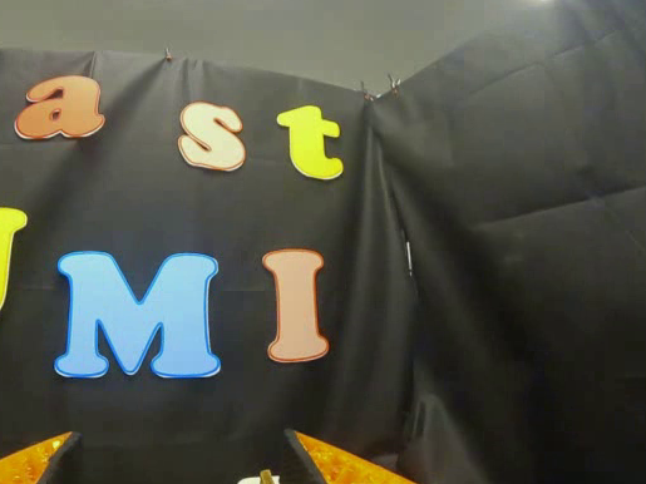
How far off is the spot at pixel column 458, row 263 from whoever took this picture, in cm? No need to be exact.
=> 100 cm
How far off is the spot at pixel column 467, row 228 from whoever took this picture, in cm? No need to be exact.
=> 98 cm
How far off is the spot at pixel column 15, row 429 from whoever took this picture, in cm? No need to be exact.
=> 53 cm
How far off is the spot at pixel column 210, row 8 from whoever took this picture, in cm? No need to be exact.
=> 207 cm
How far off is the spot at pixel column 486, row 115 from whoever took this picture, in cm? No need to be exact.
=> 101 cm
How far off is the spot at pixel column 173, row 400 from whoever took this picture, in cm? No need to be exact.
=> 71 cm
